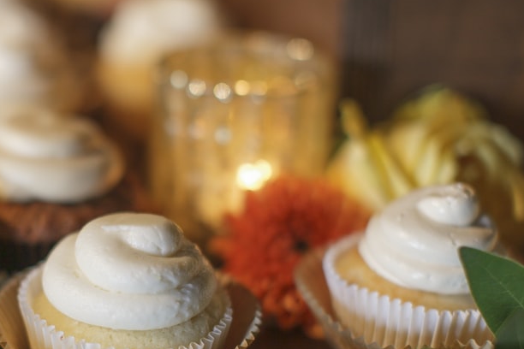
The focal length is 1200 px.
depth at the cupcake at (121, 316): 34 cm
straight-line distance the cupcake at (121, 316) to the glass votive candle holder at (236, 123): 14 cm
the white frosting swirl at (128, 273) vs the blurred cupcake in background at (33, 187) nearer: The white frosting swirl
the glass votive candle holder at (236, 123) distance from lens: 45 cm
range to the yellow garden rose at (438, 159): 42 cm
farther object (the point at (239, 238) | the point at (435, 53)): The point at (435, 53)
